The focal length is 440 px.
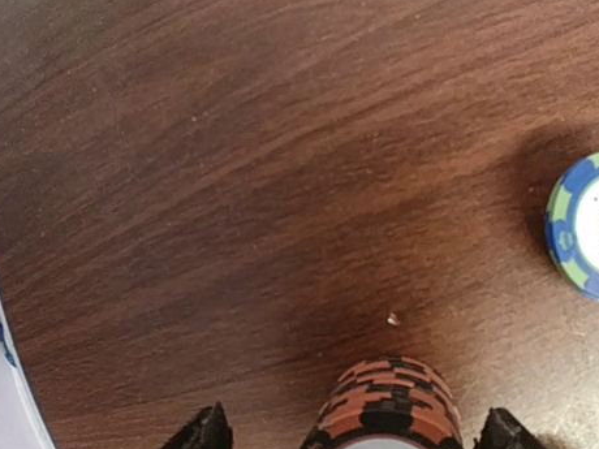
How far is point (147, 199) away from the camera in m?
0.14

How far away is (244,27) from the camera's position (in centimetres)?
13.3

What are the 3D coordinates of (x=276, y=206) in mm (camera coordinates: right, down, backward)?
(-7, -5, -130)

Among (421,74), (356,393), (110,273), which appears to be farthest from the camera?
(110,273)

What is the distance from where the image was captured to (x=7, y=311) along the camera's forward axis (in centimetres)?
15.7

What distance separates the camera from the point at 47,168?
0.15 meters

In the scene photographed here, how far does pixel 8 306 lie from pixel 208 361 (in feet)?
0.32

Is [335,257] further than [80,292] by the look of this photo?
No

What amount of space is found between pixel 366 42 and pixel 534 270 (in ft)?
0.28

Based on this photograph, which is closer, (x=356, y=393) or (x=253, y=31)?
(x=356, y=393)

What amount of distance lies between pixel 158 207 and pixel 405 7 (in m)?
0.10

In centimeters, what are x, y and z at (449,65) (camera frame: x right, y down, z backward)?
(4.4, -4.7, -11.9)

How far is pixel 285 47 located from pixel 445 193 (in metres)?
0.07

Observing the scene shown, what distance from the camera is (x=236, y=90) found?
5.25 inches

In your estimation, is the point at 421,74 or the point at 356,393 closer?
the point at 356,393

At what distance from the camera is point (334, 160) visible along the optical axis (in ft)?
0.41

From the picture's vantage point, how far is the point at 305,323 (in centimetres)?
12.9

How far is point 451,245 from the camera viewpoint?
119mm

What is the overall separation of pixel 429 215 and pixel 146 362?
0.344 ft

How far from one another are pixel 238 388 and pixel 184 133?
8.3cm

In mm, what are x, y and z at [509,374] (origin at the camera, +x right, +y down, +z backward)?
(62, 46, -115)

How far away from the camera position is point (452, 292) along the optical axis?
0.391 ft

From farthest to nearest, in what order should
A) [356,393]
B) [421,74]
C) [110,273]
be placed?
[110,273] → [421,74] → [356,393]
